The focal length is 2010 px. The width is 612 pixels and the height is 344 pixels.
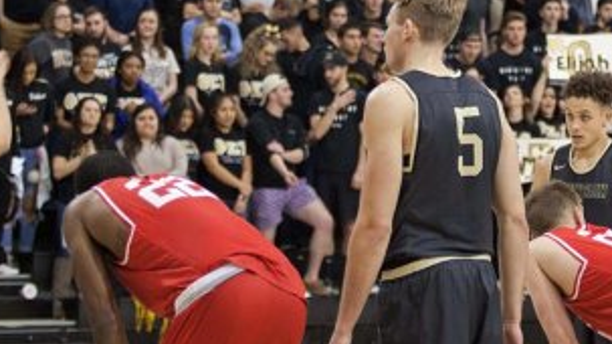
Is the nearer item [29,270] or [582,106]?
[582,106]

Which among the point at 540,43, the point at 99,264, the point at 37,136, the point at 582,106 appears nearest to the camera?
the point at 99,264

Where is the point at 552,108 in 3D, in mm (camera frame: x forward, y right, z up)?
(19614, 2406, 622)

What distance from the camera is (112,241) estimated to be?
6001 mm

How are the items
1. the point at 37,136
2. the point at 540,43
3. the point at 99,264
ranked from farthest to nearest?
the point at 540,43 > the point at 37,136 > the point at 99,264

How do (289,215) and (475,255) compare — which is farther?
(289,215)

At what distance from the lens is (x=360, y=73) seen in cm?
1884

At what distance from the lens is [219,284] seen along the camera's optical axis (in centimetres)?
592

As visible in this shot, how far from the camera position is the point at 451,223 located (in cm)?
634

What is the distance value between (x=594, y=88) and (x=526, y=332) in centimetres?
1081

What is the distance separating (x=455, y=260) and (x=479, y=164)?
32cm

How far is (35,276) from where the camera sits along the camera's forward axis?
17325 mm

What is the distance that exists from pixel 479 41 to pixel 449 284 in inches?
537

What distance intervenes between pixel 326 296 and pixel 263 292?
11.9 metres

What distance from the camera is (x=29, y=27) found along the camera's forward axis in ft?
60.9

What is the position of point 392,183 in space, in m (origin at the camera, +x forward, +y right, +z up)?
(6.22, 0.27, -0.03)

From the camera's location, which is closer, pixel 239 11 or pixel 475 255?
pixel 475 255

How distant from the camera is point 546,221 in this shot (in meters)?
7.00

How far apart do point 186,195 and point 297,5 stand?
1325 cm

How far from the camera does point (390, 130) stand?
20.5 feet

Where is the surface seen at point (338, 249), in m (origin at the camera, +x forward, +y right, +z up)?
(18.74, 0.30, -0.72)

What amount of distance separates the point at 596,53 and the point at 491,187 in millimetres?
12426

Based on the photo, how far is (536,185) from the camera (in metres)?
8.38
